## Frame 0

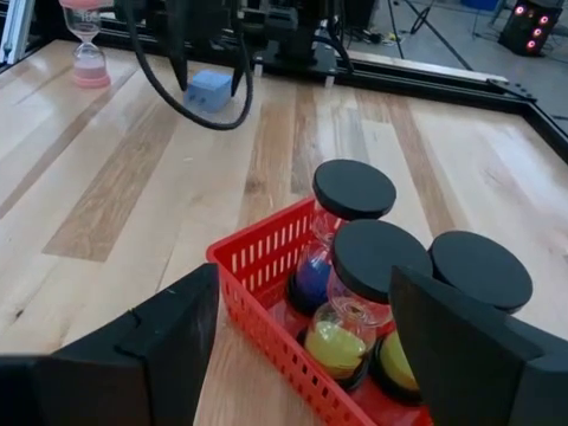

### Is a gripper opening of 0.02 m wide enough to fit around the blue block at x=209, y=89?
No.

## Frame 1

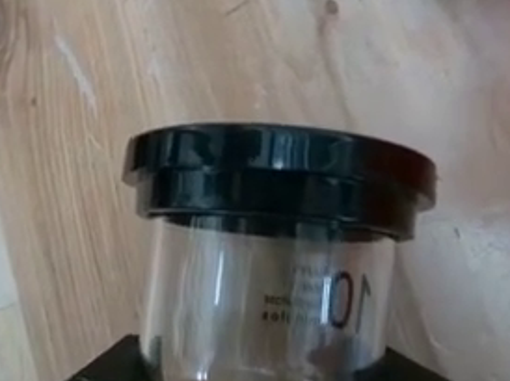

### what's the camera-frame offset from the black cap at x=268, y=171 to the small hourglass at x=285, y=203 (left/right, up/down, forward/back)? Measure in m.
0.002 m to the right, then 0.004 m down, then 0.001 m forward.

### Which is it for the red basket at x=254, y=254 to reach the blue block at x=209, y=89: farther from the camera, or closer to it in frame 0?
Farther.

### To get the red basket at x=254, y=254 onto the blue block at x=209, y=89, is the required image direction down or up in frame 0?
Up.

